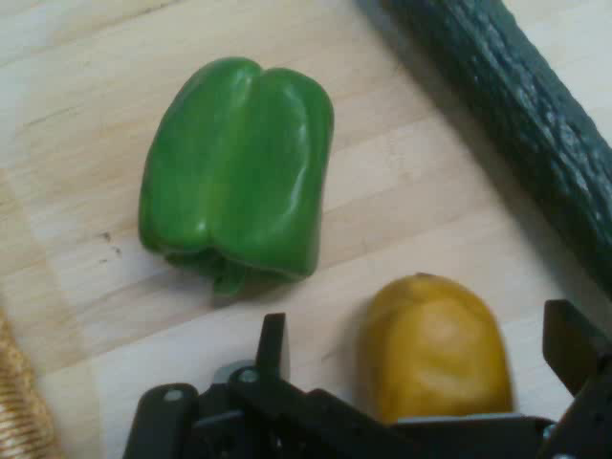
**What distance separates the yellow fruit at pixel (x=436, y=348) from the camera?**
18.5cm

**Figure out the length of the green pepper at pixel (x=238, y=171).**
9.0cm

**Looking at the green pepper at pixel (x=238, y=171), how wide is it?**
6.2cm

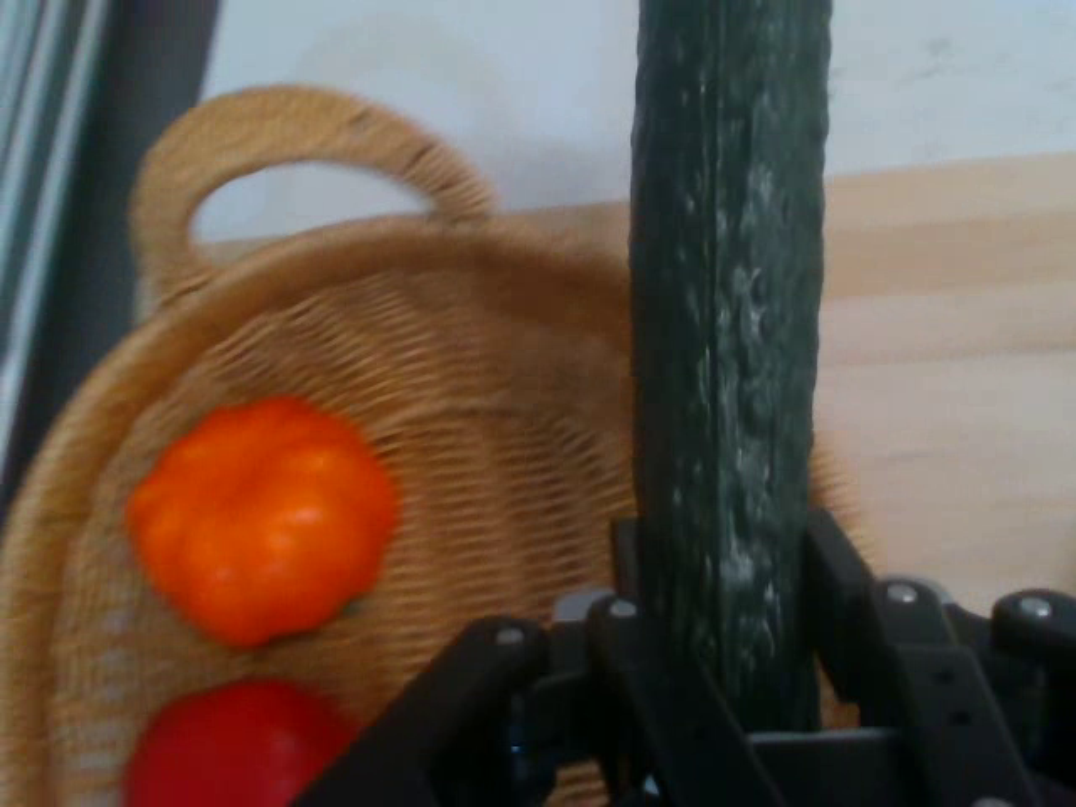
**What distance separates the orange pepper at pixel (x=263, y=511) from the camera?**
29.3cm

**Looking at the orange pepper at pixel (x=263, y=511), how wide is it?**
7.3cm

